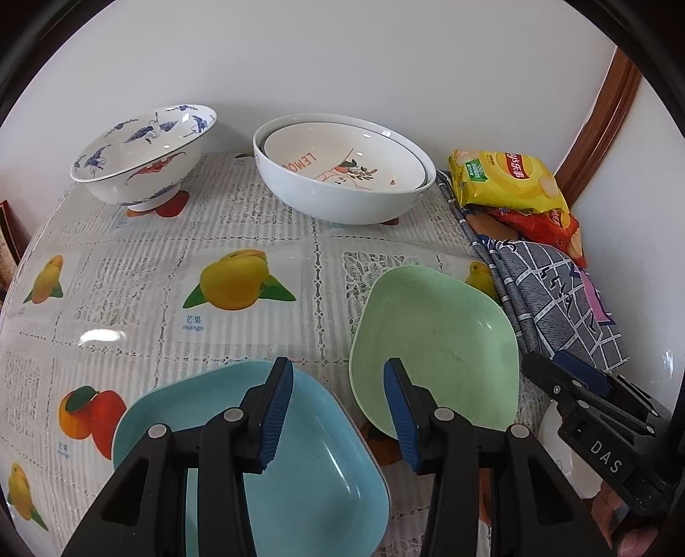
Q: I want to know how far pixel [249, 152] is from the camera.
A) 33.2 centimetres B) 23.6 centimetres
A: A
Q: Please report the distance between the lens and pixel [418, 275].
A) 8.7 centimetres B) 5.5 centimetres C) 21.7 centimetres D) 13.8 centimetres
A: C
Q: Pixel [263, 118] is how far from the camera?
A) 14.2 centimetres B) 61.4 centimetres C) 29.5 centimetres
A: C
